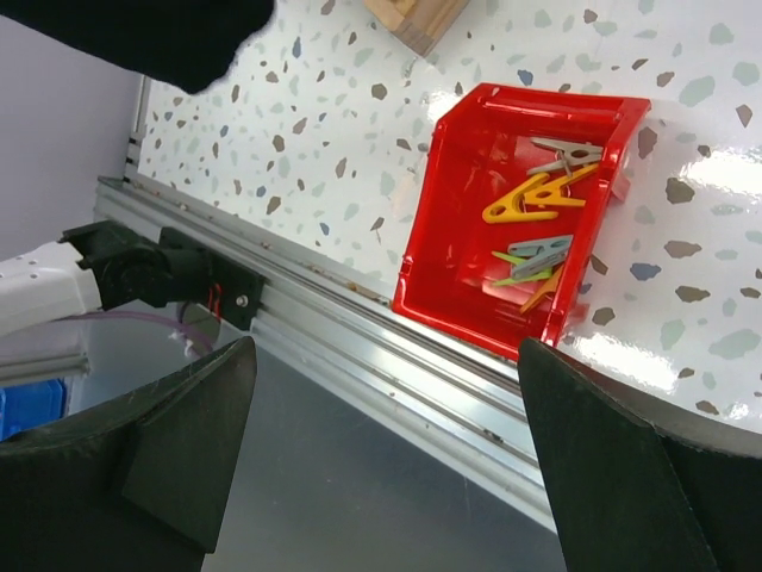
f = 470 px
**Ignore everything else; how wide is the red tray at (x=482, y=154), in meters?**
The red tray at (x=482, y=154): about 0.118 meters.

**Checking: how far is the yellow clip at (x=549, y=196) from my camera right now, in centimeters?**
Roughly 34.8 centimeters.

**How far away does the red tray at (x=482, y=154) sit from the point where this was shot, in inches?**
I'd estimate 14.4 inches.

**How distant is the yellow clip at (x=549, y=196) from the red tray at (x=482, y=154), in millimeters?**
The distance is about 61 millimeters.

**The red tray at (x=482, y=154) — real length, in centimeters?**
It's 18.0 centimeters long.

